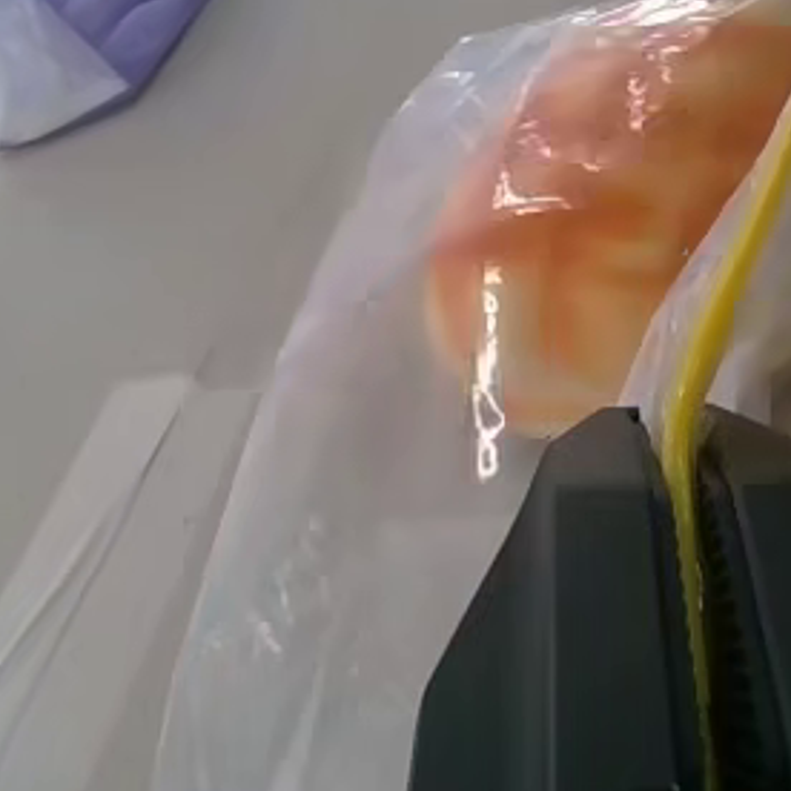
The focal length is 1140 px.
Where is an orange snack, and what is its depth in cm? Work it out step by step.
Position in the image: (586, 204)
Endpoints: (479, 388), (693, 22)
Size in the image = √((693 − 479)² + (388 − 22)²) = 424 px
Physical size ≈ 7.6 cm
Distance from the camera = focal length × physical size / size in the image = 1140 × 7.6 / 424 = 20.4 cm
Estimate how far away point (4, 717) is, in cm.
22.5
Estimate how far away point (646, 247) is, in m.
0.18
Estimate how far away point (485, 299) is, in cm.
19.4
